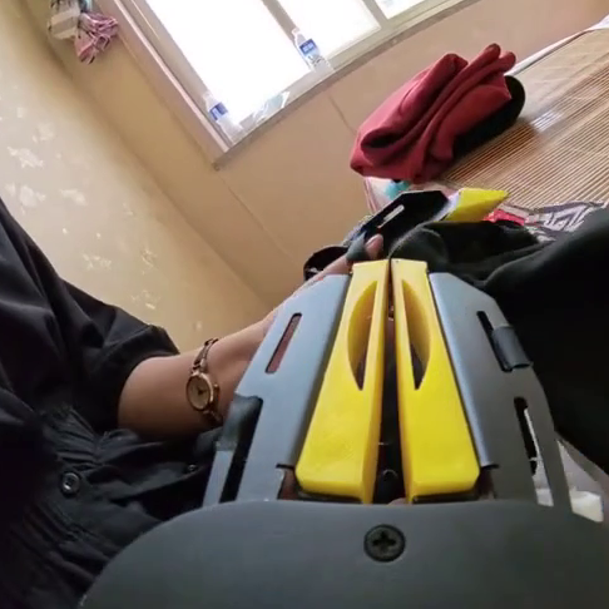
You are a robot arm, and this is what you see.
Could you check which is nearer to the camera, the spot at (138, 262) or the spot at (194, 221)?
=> the spot at (138, 262)
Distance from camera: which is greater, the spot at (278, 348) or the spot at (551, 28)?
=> the spot at (551, 28)
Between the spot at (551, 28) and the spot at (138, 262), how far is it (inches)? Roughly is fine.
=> ~89 inches
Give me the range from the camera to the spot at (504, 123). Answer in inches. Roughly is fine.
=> ~23 inches
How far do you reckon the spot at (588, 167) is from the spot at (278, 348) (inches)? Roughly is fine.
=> ~20 inches
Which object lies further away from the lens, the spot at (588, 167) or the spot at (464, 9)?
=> the spot at (464, 9)
